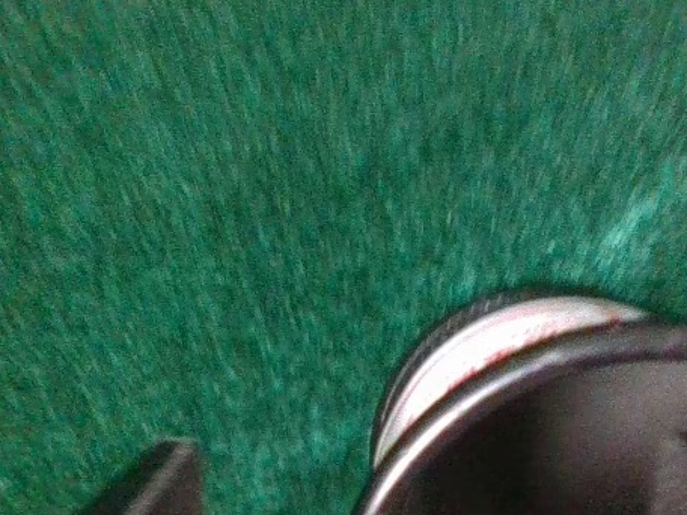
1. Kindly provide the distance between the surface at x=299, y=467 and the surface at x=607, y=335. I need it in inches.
about 4.5 in
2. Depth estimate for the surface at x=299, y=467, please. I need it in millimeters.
about 215 mm
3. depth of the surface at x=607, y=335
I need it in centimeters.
about 11.6 cm
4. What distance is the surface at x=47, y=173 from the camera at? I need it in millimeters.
about 212 mm
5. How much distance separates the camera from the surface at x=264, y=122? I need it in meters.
about 0.208 m
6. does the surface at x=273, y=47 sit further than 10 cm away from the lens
yep
